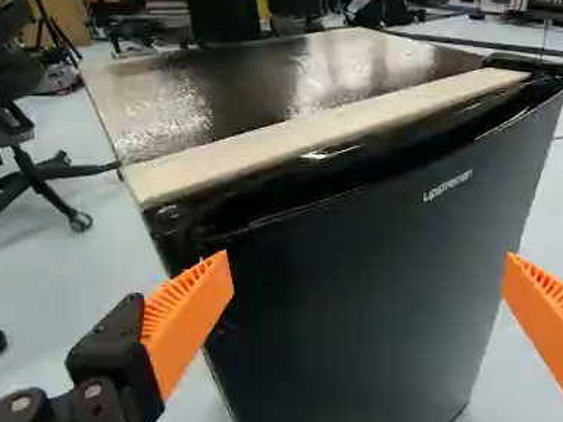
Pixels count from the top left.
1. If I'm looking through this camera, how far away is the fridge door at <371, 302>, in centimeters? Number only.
33.0
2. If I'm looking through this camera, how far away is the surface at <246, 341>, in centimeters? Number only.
27.1
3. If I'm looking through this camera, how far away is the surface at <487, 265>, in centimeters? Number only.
44.8
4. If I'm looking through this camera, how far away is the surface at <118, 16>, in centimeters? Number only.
435.6
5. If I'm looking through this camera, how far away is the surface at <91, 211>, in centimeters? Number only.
173.0
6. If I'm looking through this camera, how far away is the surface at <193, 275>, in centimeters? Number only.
17.3
